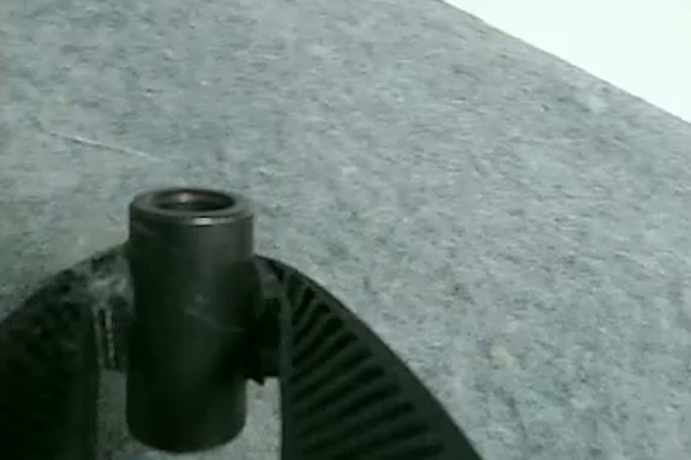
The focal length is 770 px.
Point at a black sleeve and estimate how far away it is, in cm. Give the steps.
Position in the image: (186, 345)
Endpoints: (200, 189), (200, 450)
Size in the image = 450 − 189 = 261 px
Physical size ≈ 3.9 cm
Depth = focal length × physical size / size in the image = 770 × 3.9 / 261 = 11.5 cm
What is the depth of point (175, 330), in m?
0.112
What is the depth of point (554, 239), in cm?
29.0
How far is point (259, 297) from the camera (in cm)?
11.9
